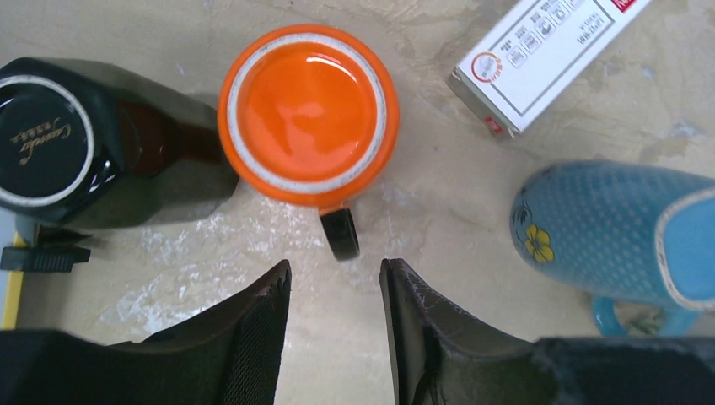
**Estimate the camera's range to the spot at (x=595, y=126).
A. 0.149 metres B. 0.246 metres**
B

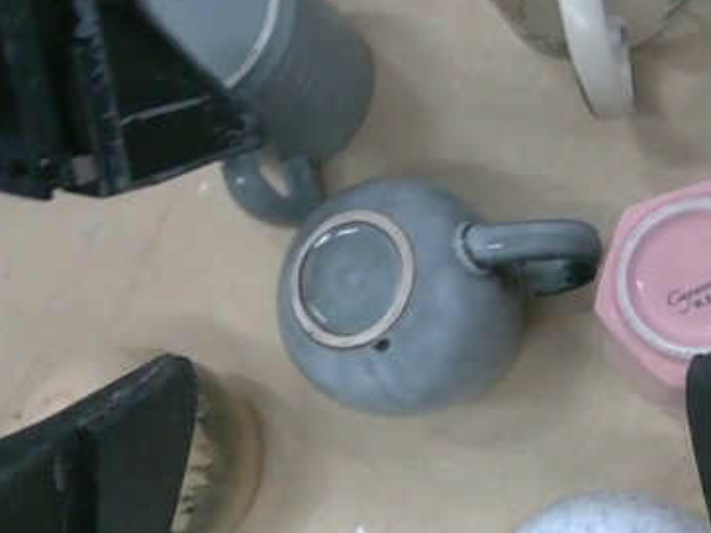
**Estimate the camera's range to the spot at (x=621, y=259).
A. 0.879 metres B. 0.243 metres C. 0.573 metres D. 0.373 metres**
B

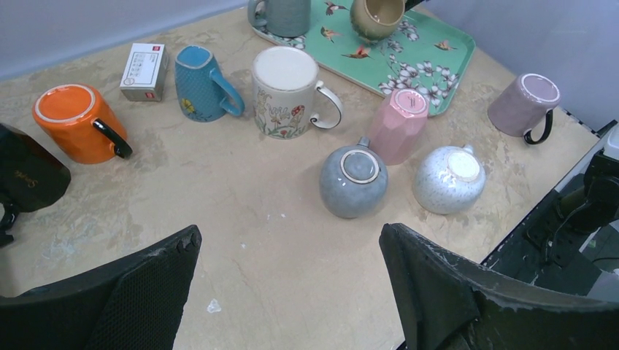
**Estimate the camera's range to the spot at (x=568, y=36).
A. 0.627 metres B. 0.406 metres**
A

